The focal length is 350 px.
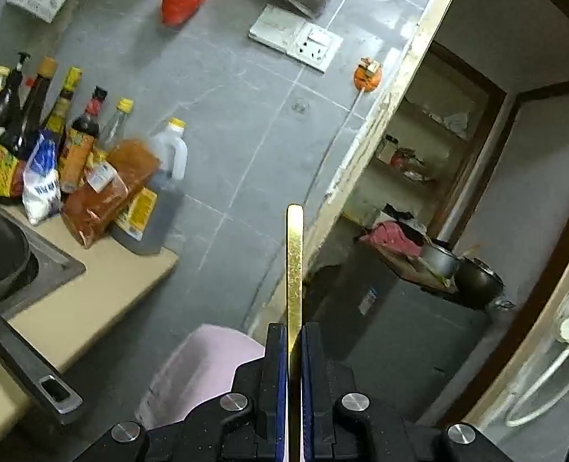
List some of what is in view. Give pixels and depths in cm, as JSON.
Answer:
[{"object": "thin gold metal spoon", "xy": [294, 294], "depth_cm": 13.0}, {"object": "grey wall tiles", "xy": [231, 102], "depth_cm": 63.9}]

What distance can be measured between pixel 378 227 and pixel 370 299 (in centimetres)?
69.3

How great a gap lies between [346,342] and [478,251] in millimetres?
832

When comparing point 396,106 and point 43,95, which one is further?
point 396,106

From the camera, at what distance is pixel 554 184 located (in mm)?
1101

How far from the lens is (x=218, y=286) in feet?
2.344

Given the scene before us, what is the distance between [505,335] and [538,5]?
1427 mm

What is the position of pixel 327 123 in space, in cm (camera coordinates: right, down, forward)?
(8.2, -21.0, 64.8)

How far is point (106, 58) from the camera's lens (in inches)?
24.18

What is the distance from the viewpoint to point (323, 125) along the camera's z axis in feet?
2.130

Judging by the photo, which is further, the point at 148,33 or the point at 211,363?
the point at 148,33

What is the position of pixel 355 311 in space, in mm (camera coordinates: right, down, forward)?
(264, 300, 1251)

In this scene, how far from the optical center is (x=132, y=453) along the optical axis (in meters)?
0.055

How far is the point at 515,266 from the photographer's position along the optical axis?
3.816 ft

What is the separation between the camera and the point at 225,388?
14.87 inches

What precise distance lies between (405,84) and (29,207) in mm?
750

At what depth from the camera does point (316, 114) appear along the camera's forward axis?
0.644 meters

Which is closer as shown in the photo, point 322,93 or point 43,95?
point 43,95
